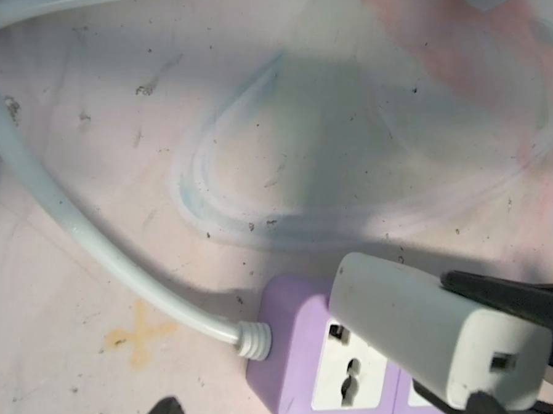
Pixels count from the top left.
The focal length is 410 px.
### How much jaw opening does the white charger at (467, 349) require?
1.1 inches

